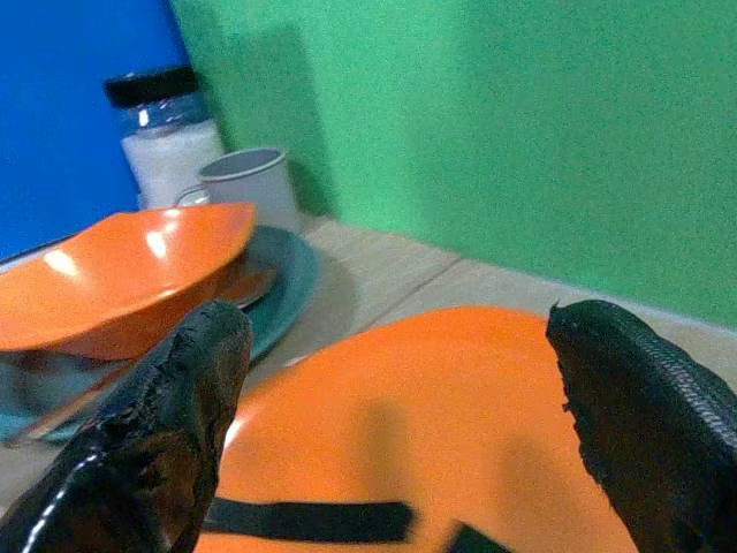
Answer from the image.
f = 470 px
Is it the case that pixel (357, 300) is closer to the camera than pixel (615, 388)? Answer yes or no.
No
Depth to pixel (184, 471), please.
67 mm.
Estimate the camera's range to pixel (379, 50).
347 mm or so.
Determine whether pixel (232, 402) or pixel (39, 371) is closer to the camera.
I'd say pixel (232, 402).
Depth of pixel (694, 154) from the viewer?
238 mm.
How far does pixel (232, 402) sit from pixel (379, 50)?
Around 324 mm.
